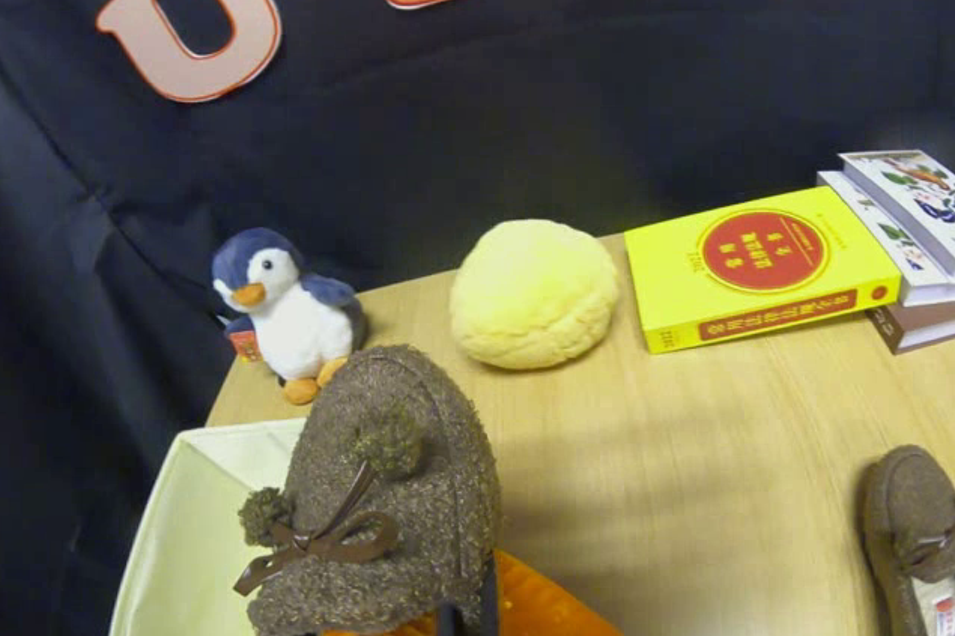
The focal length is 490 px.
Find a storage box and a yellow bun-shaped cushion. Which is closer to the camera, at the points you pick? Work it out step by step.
Storage box: pixel (178, 630), depth ≈ 26.5 cm
Yellow bun-shaped cushion: pixel (533, 295), depth ≈ 42.9 cm
Depths: 26.5 < 42.9
Closer: storage box
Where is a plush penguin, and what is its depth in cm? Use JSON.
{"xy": [298, 307], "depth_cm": 52.8}
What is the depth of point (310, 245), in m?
0.815
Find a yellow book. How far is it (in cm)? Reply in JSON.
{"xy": [760, 265], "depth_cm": 42.7}
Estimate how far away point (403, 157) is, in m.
0.643
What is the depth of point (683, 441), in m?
0.393
